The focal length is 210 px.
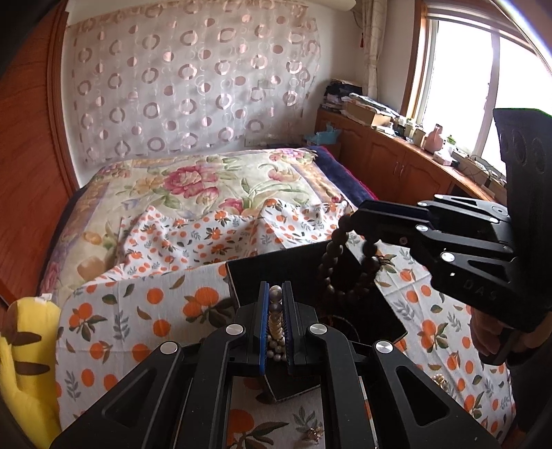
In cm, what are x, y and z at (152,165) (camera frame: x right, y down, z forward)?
(-69.6, -39.5, 101.1)

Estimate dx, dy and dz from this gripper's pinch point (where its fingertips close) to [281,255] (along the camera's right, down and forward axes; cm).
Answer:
(0.5, -1.5, 7.6)

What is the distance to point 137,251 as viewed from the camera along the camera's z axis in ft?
1.71

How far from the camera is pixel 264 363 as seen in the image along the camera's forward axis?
0.07 meters

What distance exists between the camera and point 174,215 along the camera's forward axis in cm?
73.7

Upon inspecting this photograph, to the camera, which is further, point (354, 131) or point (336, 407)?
point (354, 131)

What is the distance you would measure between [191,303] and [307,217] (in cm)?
61.7

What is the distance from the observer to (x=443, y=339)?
0.19 m

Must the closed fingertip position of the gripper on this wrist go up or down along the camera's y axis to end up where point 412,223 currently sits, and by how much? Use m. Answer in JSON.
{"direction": "up", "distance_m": 0.042}

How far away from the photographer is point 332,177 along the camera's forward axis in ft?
3.66

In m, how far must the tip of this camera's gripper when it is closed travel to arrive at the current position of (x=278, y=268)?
0.08

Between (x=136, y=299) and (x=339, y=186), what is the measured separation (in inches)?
40.72

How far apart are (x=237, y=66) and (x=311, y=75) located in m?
0.72

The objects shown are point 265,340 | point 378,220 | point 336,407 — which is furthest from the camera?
point 378,220

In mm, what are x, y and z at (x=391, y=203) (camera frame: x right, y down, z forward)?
(82, -22, 132)

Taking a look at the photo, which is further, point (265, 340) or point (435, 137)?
point (435, 137)

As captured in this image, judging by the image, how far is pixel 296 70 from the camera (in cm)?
153.1

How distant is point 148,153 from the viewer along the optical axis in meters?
1.58

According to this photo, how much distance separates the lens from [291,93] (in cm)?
168.2

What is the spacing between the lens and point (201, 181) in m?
0.93

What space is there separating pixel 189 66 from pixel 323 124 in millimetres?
1388

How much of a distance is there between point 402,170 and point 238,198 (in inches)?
45.16

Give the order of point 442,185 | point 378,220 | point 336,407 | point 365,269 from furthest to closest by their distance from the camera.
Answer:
point 442,185 > point 365,269 > point 378,220 > point 336,407

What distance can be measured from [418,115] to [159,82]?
2.27 meters

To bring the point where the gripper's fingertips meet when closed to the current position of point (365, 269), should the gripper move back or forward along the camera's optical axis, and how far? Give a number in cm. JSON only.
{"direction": "forward", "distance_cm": 2.2}

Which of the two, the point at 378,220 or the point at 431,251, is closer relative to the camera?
the point at 431,251

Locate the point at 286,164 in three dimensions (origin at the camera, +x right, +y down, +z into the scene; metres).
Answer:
(0.061, -0.396, 1.144)
